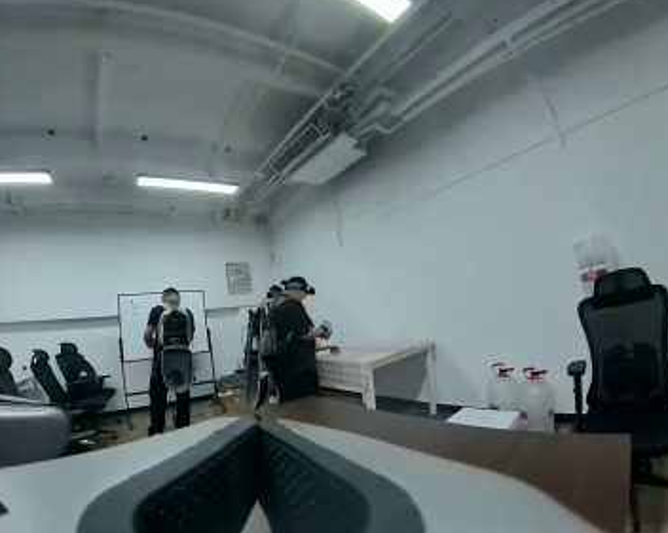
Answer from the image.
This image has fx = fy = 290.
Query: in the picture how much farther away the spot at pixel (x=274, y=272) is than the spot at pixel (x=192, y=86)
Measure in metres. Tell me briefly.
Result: Around 3.01 meters deeper.
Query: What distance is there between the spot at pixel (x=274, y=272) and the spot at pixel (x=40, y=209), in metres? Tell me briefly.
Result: Approximately 4.33 meters.
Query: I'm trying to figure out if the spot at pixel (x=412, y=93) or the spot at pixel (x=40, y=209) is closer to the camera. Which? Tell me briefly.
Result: The spot at pixel (x=412, y=93) is closest.
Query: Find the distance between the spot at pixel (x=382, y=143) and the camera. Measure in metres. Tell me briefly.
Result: Around 3.55 meters.
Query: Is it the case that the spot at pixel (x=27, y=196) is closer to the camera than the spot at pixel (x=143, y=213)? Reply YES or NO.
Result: YES
